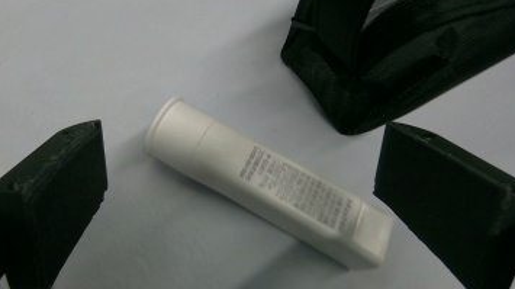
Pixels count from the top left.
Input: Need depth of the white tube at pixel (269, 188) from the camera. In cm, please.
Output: 10.9
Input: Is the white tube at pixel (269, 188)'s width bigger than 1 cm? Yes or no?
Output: yes
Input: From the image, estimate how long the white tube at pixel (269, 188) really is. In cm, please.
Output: 9.1
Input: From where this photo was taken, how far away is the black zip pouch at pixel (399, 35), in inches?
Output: 3.9
